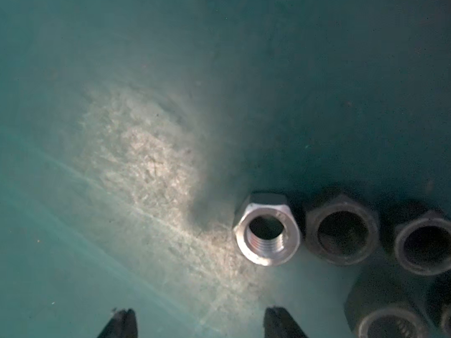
If the wrist turned the camera toward the small dark nut seen at (387, 325), would it be turning right or left?
1. right 2. left
1
After the wrist spins the camera 360 degrees about its viewing axis, where does the darker nut seen at (340, 223) appear, right or left?
1. right 2. left
1
If the arm must stay on the far side of the brighter nut seen at (265, 226) from the darker nut seen at (340, 223), which side of the brighter nut seen at (265, 226) should it be on, right or left?
1. left 2. right
1
Which half of the picture (left or right) would you mask so that the small dark nut seen at (387, 325) stays visible?
1. left 2. right
1
